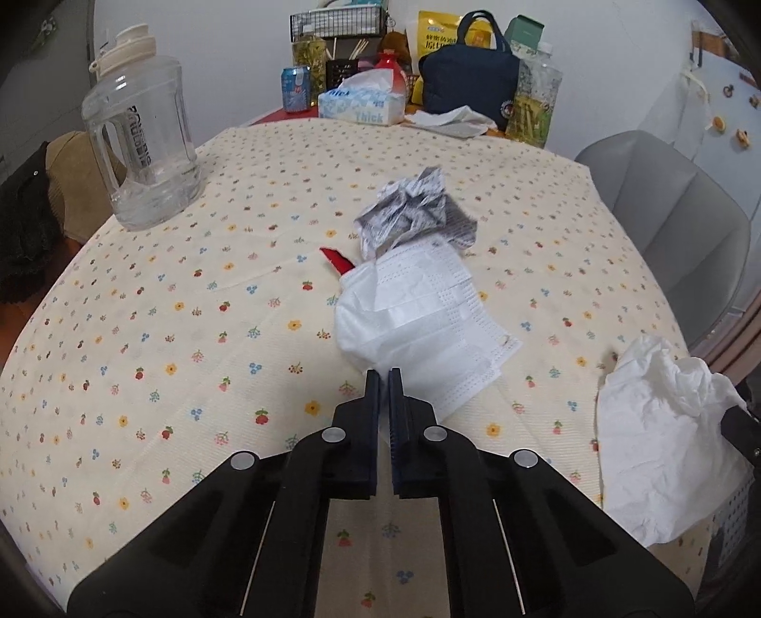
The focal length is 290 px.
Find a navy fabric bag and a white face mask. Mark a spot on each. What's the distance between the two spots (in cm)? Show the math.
Navy fabric bag: at (458, 73), depth ~ 44.2 cm
White face mask: at (410, 310), depth ~ 14.9 cm
Difference in the image plane ~ 49.2 cm
Depth difference = 44.2 - 14.9 = 29.3 cm
Straight-line distance = sqrt(difference in the image plane**2 + depth difference**2) = sqrt(49.2**2 + 29.3**2) = 57.3 cm
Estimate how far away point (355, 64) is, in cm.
57.9
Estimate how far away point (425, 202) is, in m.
0.157
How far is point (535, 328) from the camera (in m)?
0.168
